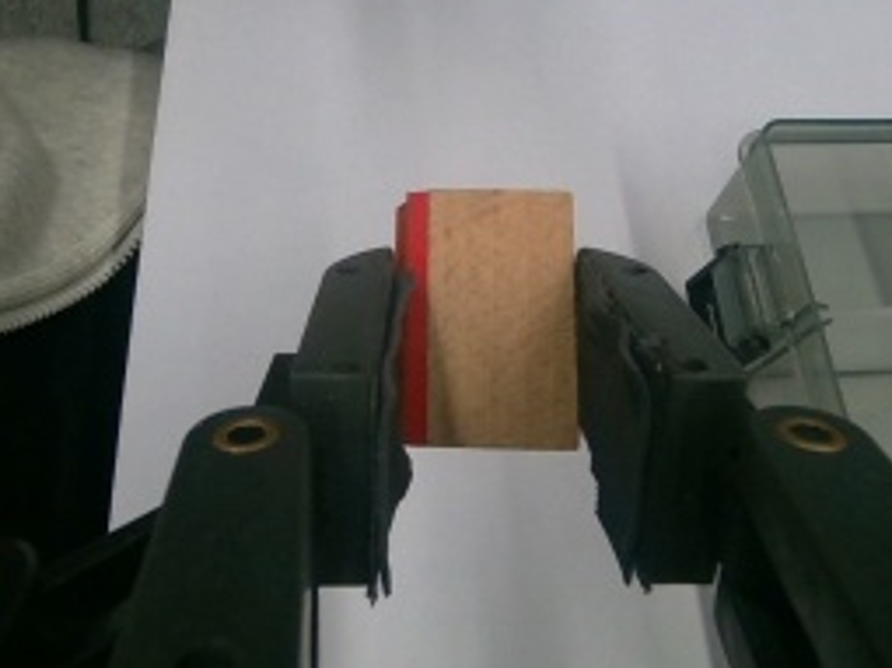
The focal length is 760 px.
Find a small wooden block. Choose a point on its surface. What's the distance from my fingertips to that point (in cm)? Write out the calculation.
Where the fingertips would meet: pixel (481, 320), depth ≈ 11.2 cm
Small wooden block: pixel (480, 236), depth ≈ 8.8 cm
Forward = object depth − fingertip depth = 8.8 − 11.2 = -2.4 cm
Right of the fingertips ≈ -0.2 cm
Down from the fingertips ≈ -1.2 cm
Total distance = √(forward² + right² + down²) = √((-2.4)² + (-0.2)² + (-1.2)²) = 2.7 cm
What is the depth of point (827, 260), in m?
0.209
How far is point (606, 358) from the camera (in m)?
0.082
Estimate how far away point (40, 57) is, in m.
0.317
